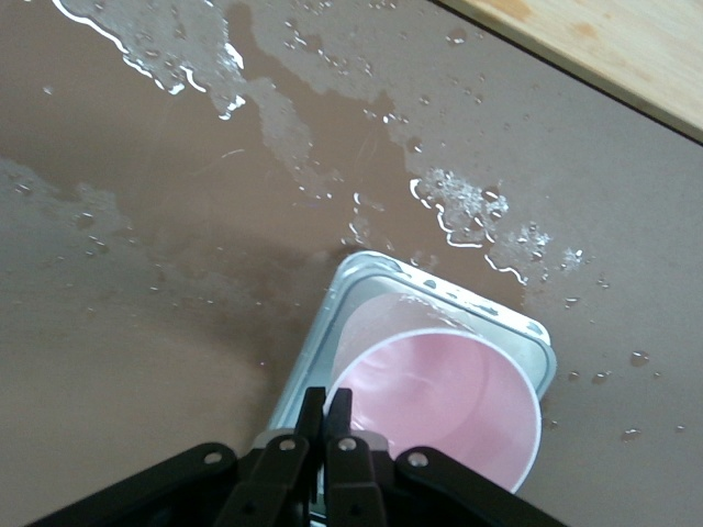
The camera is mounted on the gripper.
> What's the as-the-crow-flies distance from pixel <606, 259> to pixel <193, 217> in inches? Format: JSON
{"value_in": 10.6}
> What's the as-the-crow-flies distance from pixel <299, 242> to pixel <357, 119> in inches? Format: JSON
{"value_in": 3.2}
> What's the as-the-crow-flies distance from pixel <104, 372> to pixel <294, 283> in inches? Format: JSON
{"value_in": 5.4}
